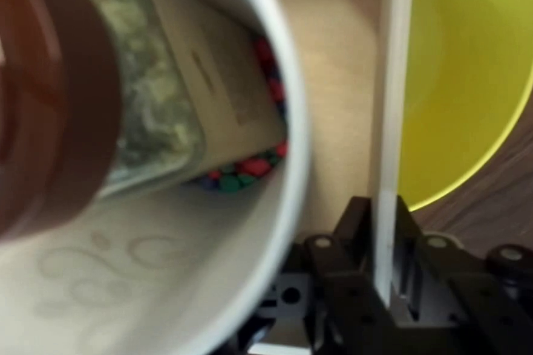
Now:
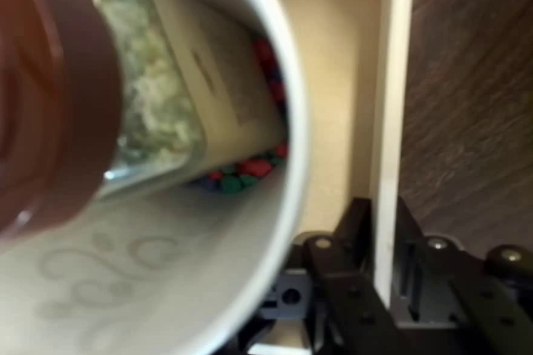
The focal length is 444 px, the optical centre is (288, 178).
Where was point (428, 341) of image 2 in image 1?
on the gripper
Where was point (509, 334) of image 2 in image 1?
on the gripper
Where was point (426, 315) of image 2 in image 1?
on the gripper
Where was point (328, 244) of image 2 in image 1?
on the gripper
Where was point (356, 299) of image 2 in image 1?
on the gripper
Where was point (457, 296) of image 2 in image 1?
on the gripper
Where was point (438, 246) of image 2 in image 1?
on the gripper
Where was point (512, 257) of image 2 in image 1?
on the gripper
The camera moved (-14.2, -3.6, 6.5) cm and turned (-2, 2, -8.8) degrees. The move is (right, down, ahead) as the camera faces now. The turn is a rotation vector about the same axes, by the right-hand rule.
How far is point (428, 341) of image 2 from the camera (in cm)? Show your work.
Same point in image 1: it moves with the camera, so can't triangulate
Depth ~ 9.2 cm
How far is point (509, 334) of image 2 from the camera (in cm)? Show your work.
Same point in image 1: it moves with the camera, so can't triangulate
Depth ~ 8.4 cm
